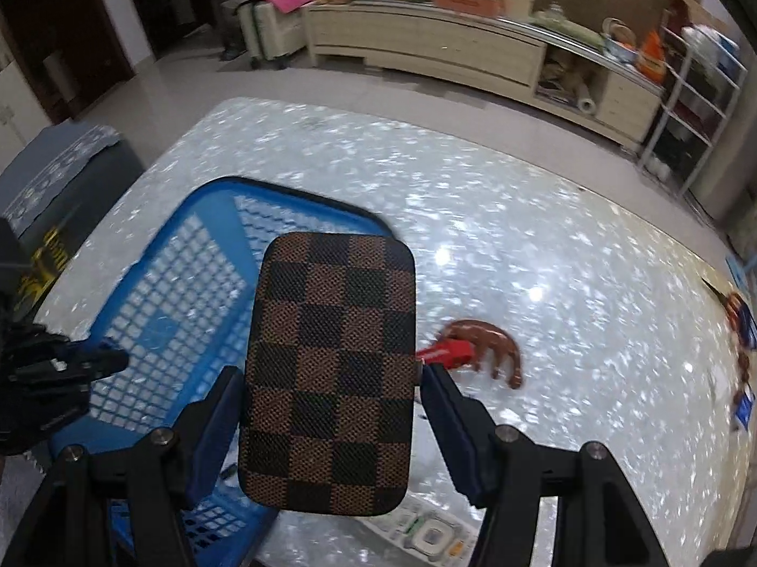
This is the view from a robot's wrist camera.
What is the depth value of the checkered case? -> 115mm
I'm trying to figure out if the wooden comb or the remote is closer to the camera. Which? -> the remote
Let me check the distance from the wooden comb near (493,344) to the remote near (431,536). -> 176mm
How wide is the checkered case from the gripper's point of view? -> 62mm
